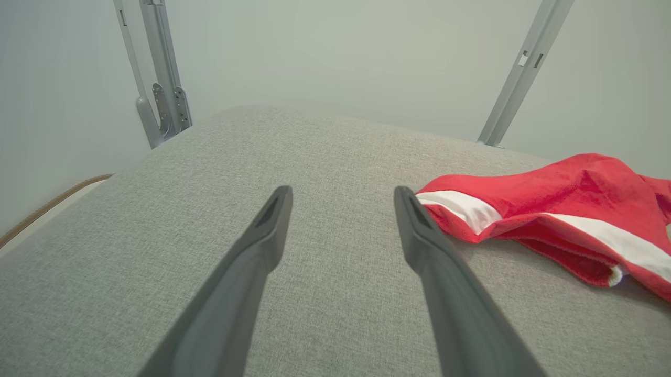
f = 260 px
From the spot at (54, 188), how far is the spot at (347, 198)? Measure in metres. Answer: 0.564 m.
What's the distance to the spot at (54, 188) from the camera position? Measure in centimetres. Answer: 44.4 cm.
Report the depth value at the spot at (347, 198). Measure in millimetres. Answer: 261 mm.
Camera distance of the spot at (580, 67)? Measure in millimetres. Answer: 601 mm.
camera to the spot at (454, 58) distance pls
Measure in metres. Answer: 0.634 m.
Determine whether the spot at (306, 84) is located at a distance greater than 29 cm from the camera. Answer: Yes.
